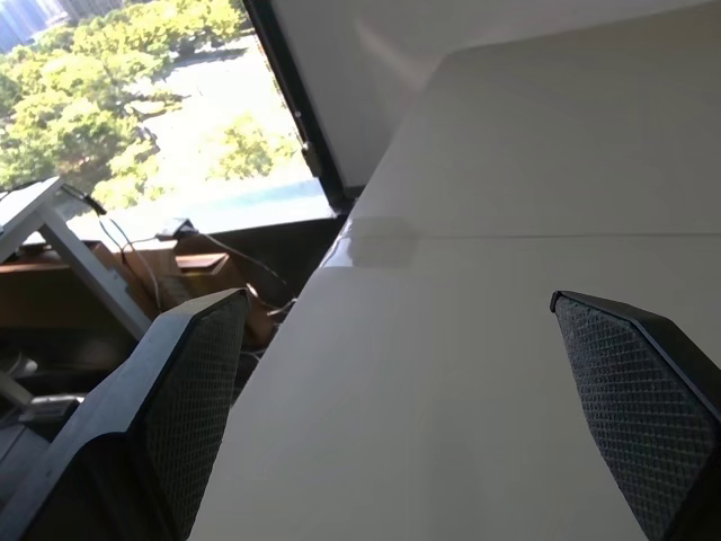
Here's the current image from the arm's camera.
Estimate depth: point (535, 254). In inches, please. 11.2 inches.
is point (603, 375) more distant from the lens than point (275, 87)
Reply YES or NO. NO.
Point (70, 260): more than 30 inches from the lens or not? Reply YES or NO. YES.
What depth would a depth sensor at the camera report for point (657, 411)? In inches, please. 2.7 inches.
